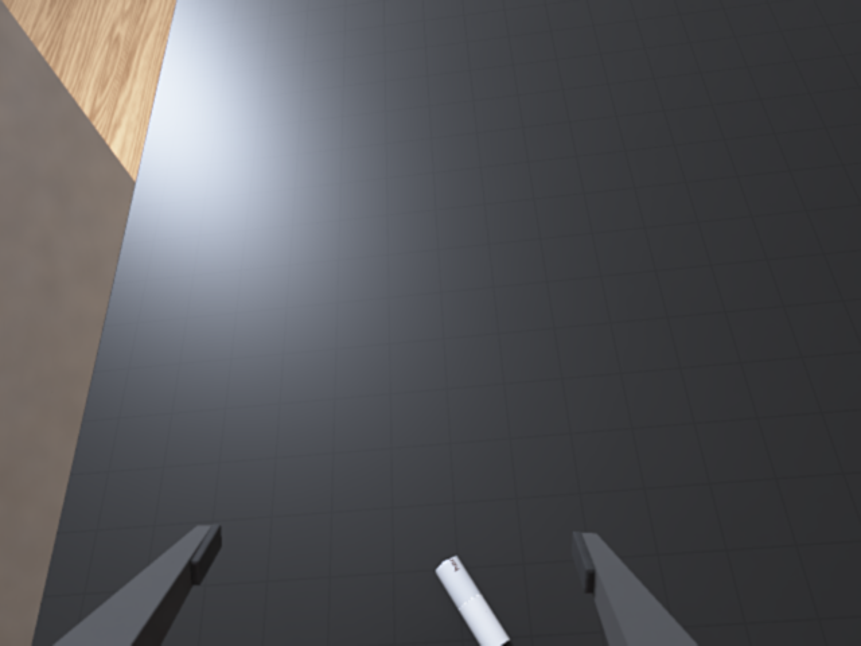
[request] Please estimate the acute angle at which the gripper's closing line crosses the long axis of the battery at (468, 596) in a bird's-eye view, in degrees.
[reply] 56
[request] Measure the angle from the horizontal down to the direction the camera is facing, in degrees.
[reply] 60
